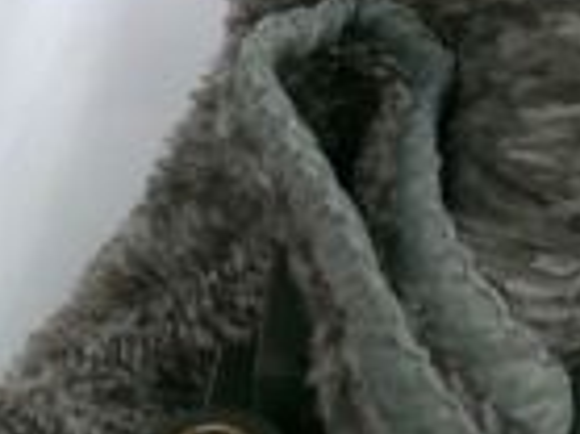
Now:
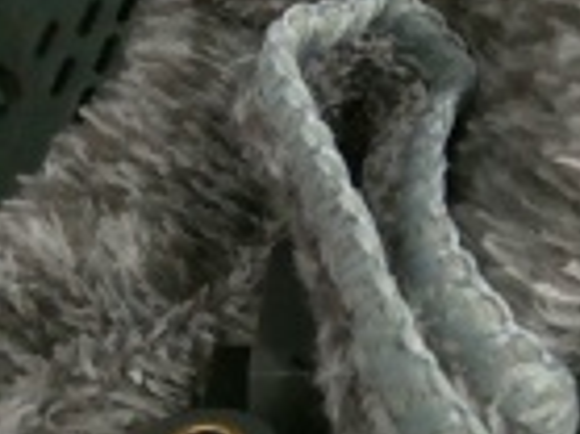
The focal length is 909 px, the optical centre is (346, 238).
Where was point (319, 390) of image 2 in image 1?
moved
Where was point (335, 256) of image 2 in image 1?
moved
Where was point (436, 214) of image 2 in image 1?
moved
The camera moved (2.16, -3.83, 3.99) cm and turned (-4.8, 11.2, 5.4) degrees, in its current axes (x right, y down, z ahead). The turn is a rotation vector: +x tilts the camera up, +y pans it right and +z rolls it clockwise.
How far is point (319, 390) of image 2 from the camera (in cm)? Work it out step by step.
In image 1: it moved, so can't triangulate
Depth by eye: about 8.2 cm
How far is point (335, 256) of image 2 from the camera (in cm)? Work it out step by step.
In image 1: it moved, so can't triangulate
Depth by eye: about 7.9 cm
